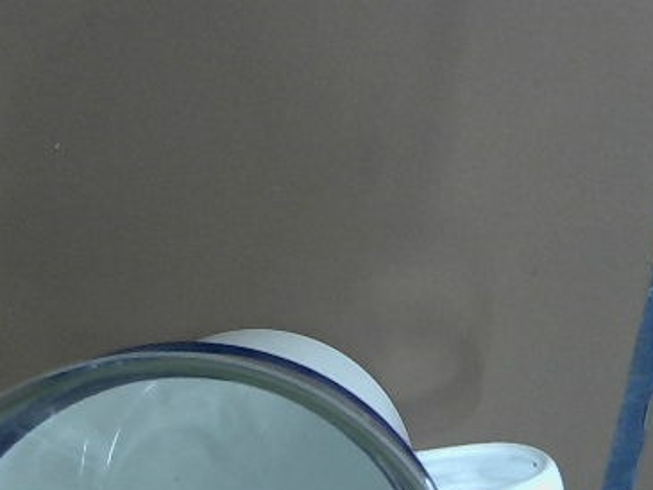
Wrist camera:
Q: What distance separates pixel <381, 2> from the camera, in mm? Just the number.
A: 259
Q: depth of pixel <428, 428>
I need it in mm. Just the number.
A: 258
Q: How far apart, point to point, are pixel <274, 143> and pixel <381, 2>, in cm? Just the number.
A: 5.6
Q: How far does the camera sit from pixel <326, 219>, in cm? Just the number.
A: 26.1
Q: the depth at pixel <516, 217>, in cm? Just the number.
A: 25.5
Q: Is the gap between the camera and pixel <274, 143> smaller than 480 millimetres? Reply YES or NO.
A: YES.
